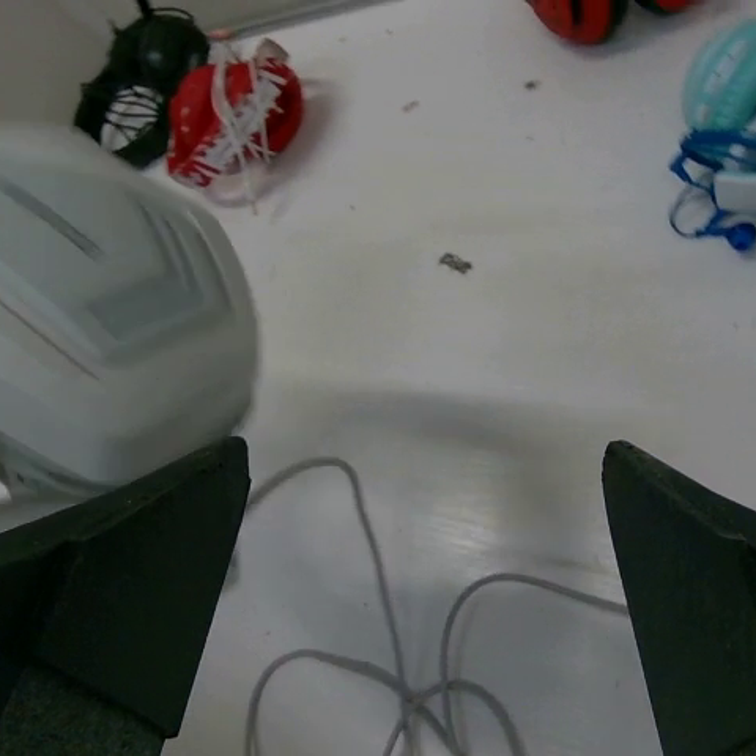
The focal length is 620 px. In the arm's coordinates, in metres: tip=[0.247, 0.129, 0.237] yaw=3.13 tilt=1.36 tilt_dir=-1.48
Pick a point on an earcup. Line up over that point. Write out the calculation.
Earcup: at (750, 62)
Spot straight below the gripper: (613, 582)
Error right in the picture ≈ 0.119 m
Error up in the picture ≈ 0.252 m
Picture right, in the arm's axes = (cos(yaw), sin(yaw)) = (cos(3.13), sin(3.13)) = (-1.000, 0.012)
Picture up, in the arm's axes = (-sin(yaw), cos(yaw)) = (-0.012, -1.000)
Move = error right · picture right + error up · picture up = 0.119 · (-1.000, 0.012) + 0.252 · (-0.012, -1.000) = (-0.122, -0.251) m
Target = tip + move = (0.247, 0.129) + (-0.122, -0.251) = (0.125, -0.122) m
Length of the move = √((-0.122)² + (-0.251)²) = 0.279 m
Lined up already (within 0.02 m)? 0.279 ≥ 0.02, so no
